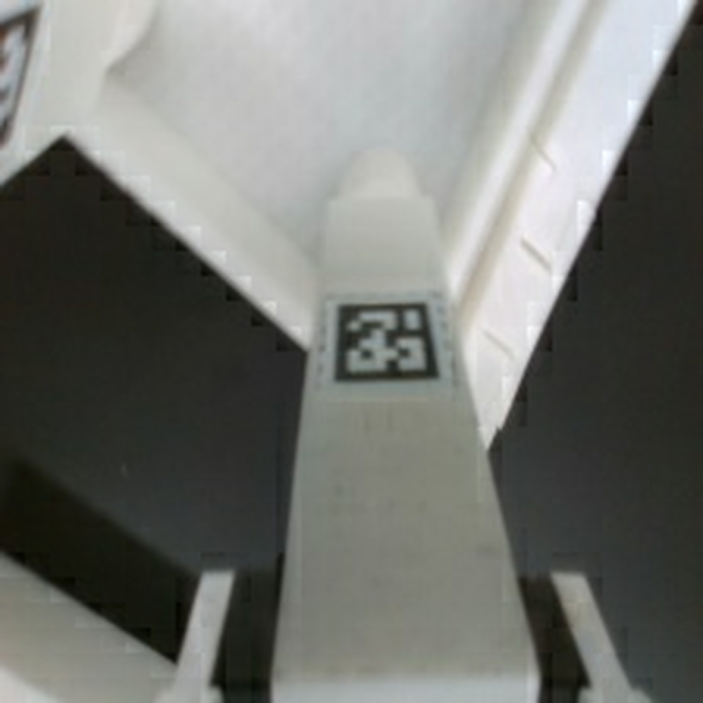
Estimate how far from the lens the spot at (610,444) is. 0.209 metres
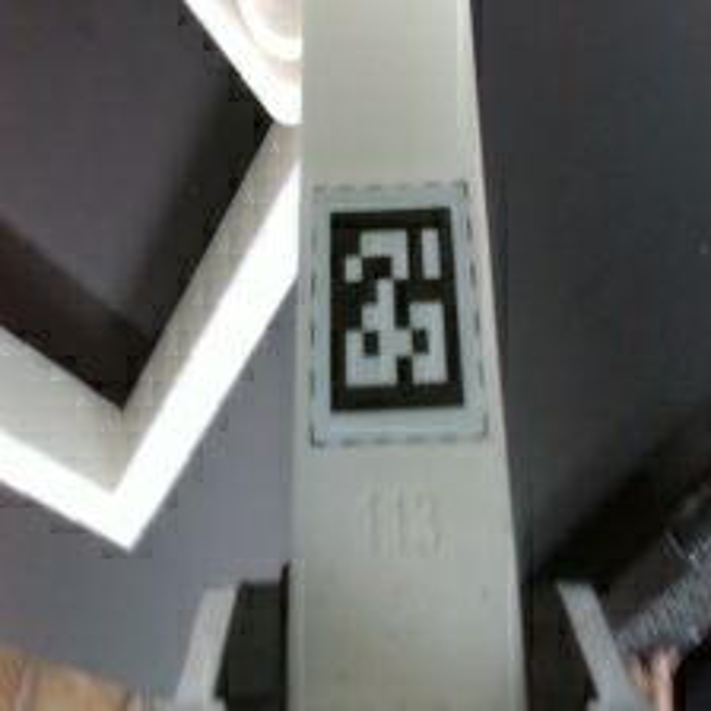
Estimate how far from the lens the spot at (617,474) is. 0.388 metres
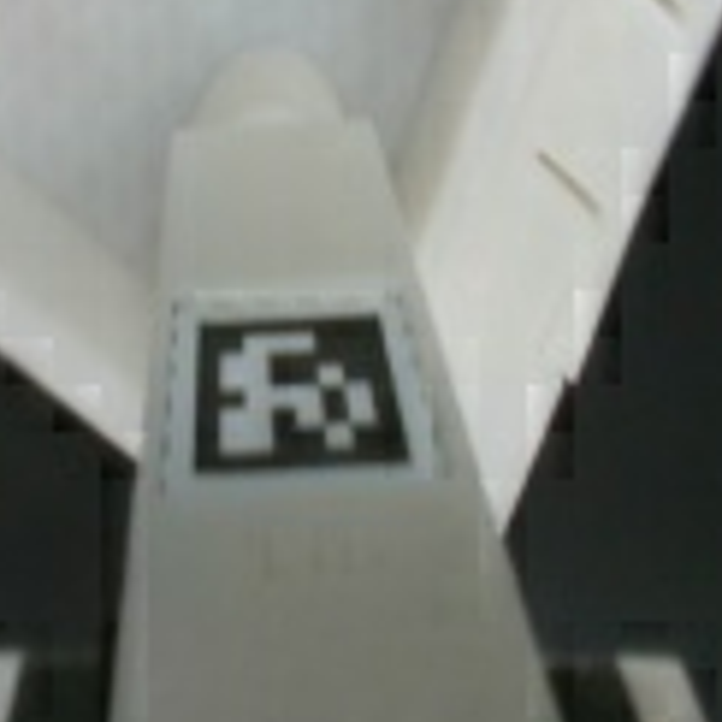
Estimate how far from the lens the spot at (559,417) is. 0.191 metres
